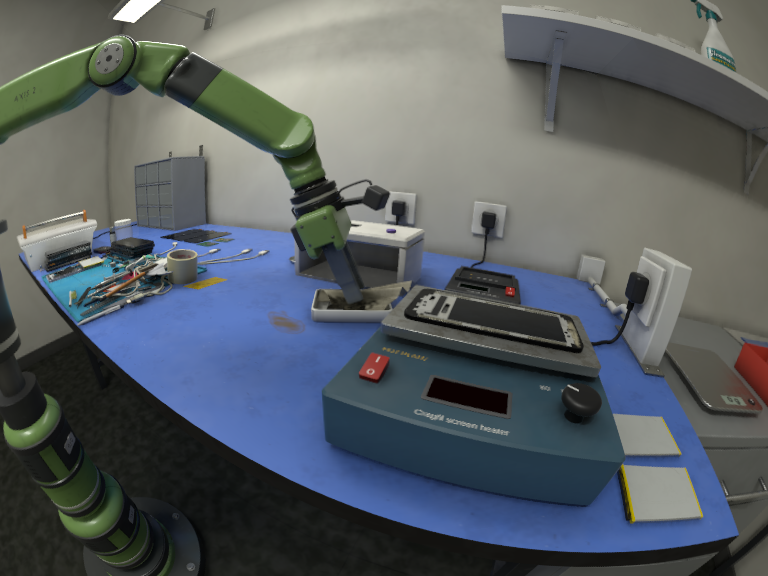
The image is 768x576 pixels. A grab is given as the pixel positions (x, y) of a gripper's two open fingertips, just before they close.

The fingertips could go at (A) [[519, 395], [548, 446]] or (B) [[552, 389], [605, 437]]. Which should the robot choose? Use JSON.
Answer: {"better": "B", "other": "misses"}

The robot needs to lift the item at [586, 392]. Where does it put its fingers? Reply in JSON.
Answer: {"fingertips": [[543, 398], [606, 427]]}

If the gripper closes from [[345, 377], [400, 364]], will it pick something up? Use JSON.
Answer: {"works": false, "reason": "slips"}

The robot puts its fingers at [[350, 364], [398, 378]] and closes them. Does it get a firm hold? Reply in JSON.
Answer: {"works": true}

